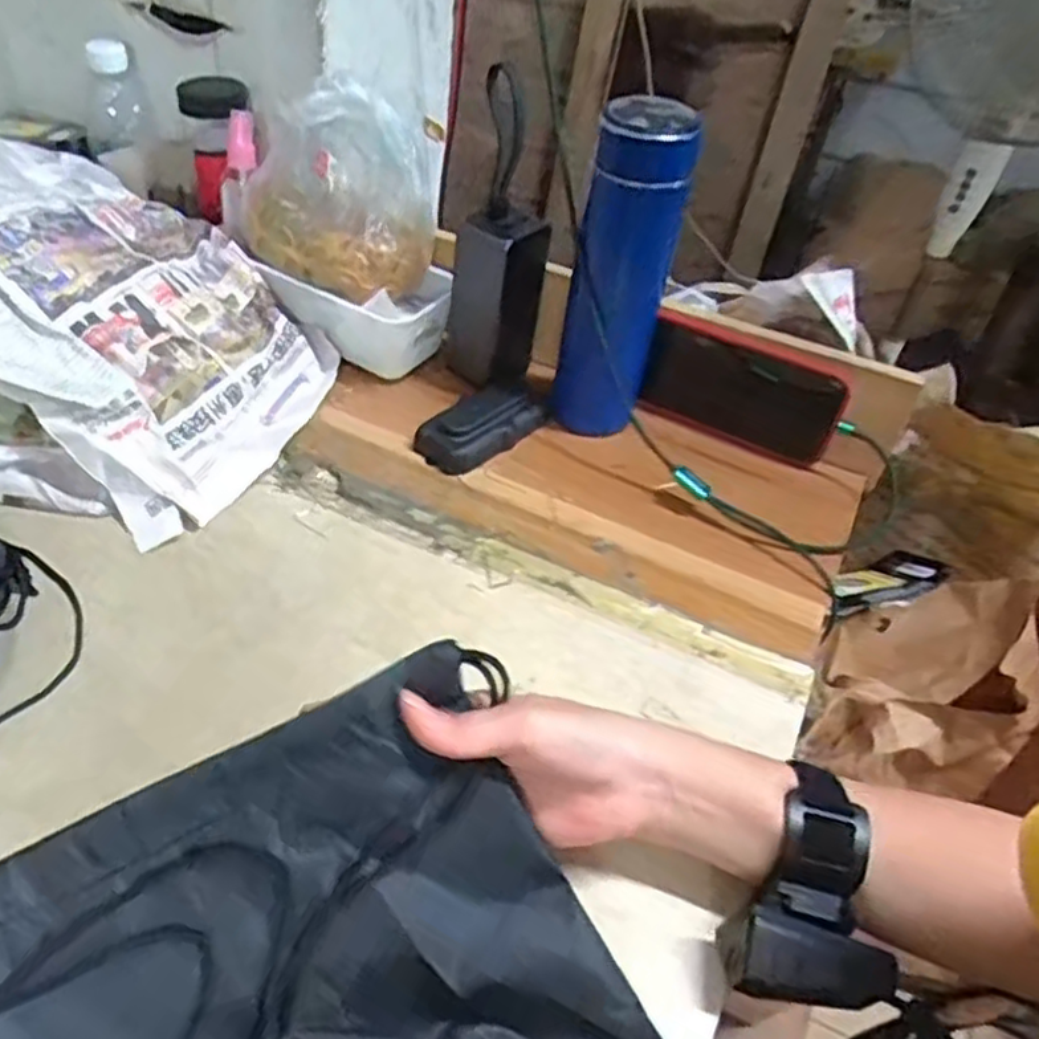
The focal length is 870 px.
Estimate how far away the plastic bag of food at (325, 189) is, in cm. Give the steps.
Endpoints: (340, 75), (341, 297)
Physical size ~ 16.8 cm
Size in pixels = sqrt((341 - 340)**2 + (297 - 75)**2) = 222 px
Depth = focal length * physical size / size in pixels = 870 * 16.8 / 222 = 65.8 cm
